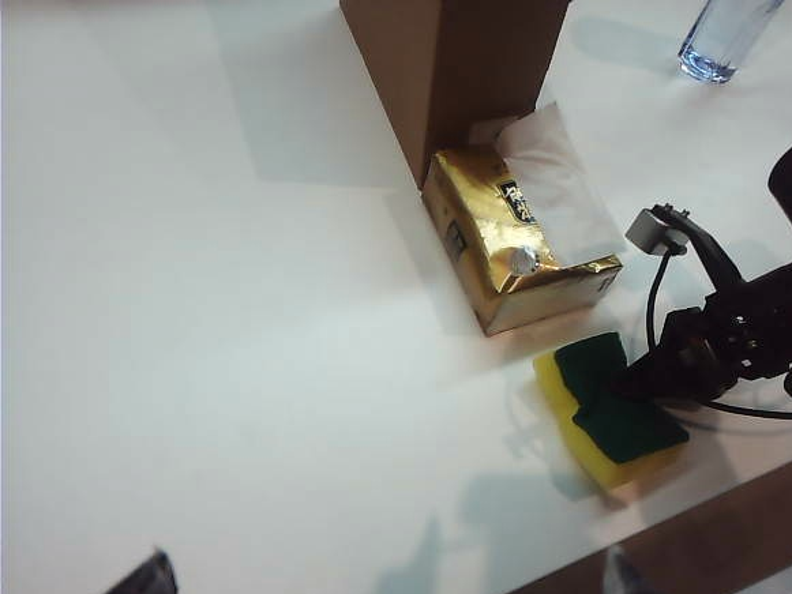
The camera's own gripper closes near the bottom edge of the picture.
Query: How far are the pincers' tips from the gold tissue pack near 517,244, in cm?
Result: It's 35.6cm.
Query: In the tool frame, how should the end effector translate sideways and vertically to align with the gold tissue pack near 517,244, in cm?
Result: Move 5.4cm right and 7.9cm down.
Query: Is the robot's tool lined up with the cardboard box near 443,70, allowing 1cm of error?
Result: no
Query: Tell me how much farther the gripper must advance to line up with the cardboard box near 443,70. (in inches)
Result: 15.1in forward.
